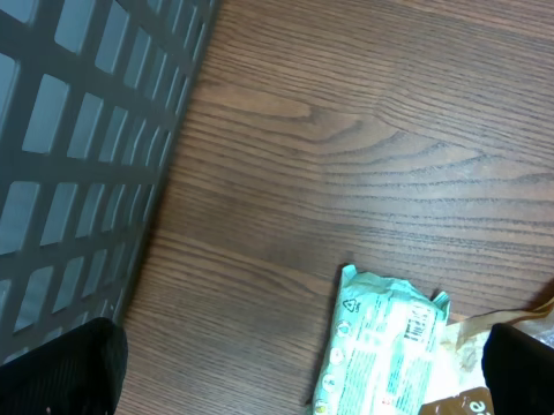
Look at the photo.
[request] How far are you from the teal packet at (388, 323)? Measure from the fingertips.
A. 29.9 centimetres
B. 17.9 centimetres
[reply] B
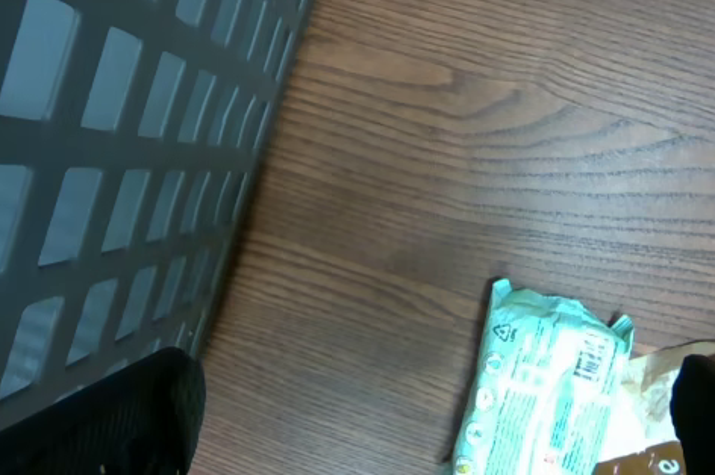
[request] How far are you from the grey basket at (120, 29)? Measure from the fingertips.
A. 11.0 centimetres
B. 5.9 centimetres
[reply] A
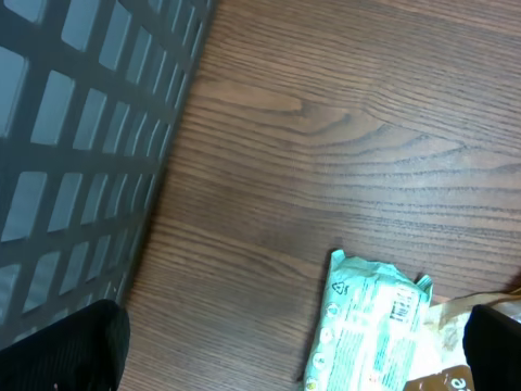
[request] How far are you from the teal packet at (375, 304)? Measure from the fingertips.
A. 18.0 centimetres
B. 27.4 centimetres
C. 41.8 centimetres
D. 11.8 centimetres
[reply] A
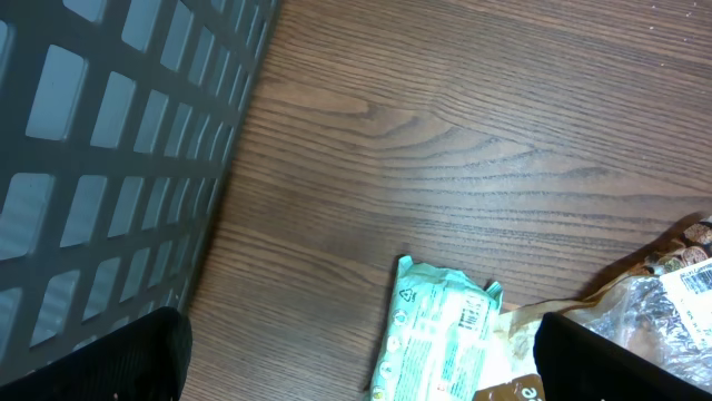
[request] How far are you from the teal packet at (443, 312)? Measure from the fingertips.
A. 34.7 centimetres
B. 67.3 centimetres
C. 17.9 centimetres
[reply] C
